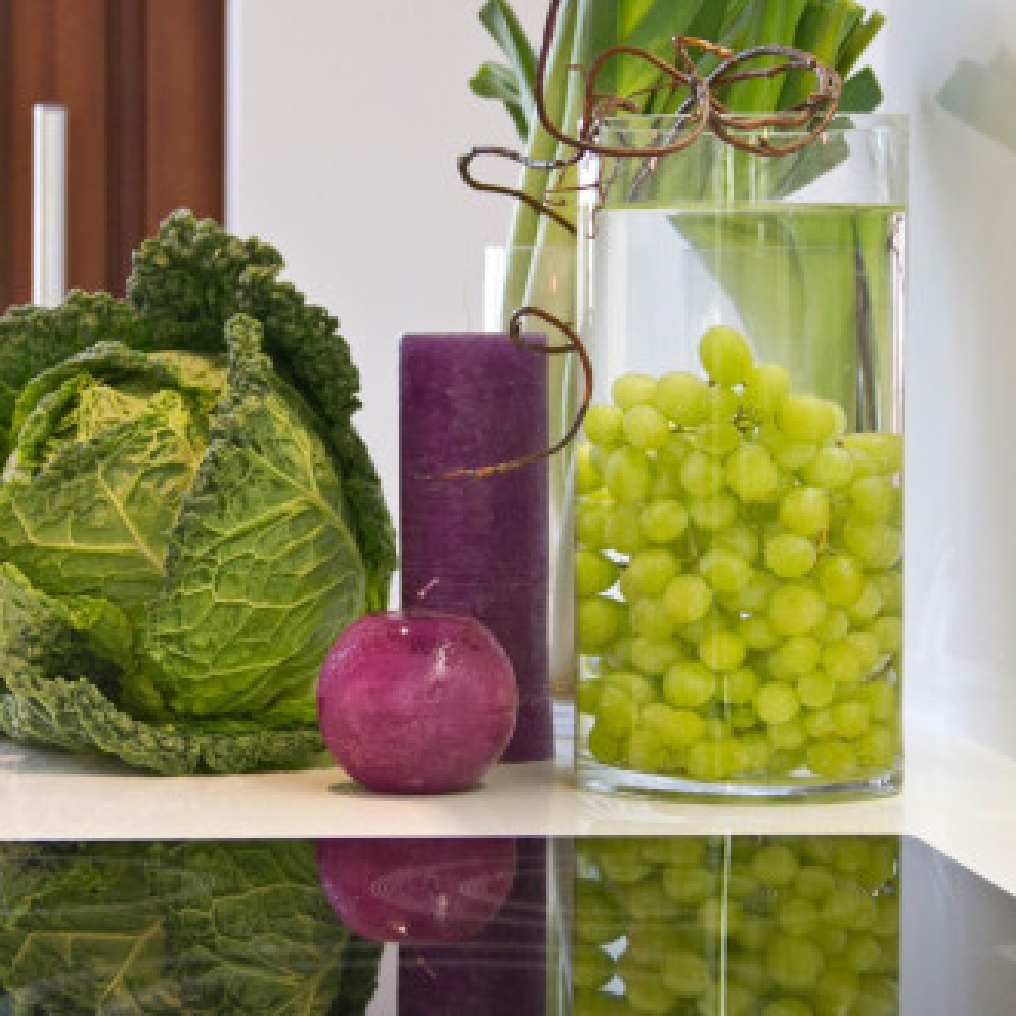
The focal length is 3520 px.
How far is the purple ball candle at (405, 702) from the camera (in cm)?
155.0
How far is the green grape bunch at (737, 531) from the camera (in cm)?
149.7
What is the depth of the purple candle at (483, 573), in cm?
163.2
